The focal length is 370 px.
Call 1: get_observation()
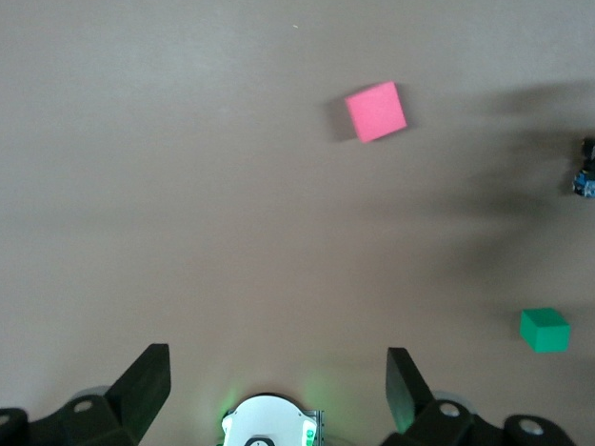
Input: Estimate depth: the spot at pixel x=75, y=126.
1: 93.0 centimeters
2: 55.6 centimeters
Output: 2
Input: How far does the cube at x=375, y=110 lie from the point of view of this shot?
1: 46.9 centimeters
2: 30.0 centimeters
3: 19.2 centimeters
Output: 1
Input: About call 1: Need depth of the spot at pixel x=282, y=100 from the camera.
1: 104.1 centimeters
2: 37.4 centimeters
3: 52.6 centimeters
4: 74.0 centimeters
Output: 3
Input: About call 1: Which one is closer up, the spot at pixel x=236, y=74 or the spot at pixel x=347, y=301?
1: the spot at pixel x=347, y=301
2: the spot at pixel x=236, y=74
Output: 2
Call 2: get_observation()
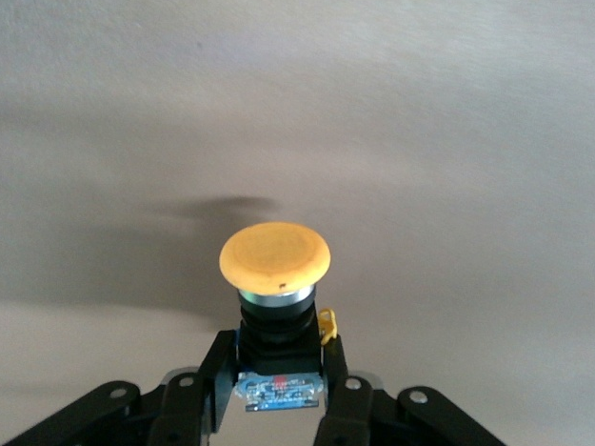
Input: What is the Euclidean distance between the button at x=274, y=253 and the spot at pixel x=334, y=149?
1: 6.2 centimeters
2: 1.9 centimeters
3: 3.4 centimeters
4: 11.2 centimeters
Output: 1
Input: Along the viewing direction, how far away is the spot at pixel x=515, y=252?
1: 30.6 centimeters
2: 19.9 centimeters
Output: 2
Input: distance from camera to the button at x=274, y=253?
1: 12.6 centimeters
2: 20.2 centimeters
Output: 1
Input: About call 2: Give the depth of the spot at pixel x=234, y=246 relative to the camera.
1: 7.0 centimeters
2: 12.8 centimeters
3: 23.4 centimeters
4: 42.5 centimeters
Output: 2
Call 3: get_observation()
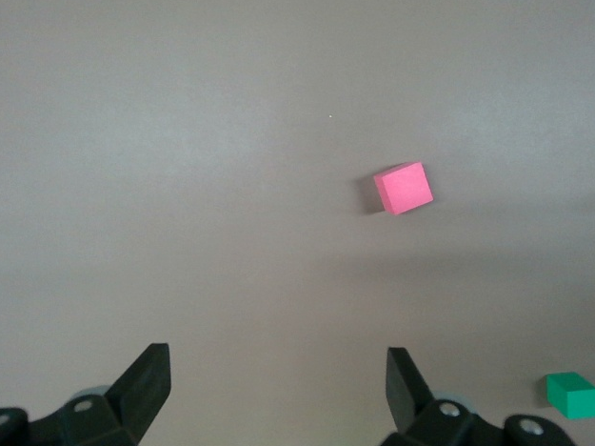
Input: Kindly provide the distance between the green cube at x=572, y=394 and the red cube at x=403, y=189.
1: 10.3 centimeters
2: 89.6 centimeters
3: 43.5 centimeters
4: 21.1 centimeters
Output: 3
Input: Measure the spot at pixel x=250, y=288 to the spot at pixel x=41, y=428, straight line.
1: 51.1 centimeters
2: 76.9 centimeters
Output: 1
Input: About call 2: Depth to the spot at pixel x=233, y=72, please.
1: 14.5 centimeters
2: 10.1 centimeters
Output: 1
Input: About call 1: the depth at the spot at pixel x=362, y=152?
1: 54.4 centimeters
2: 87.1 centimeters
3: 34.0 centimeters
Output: 1
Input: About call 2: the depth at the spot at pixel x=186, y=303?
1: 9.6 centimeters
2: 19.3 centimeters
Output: 2
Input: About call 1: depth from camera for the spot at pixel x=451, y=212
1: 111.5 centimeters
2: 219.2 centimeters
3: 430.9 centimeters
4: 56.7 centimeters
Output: 4
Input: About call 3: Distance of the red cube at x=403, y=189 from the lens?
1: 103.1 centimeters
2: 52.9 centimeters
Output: 2
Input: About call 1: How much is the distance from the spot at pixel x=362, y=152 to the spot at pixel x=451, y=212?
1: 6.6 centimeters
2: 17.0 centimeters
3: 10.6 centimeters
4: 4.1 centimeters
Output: 2
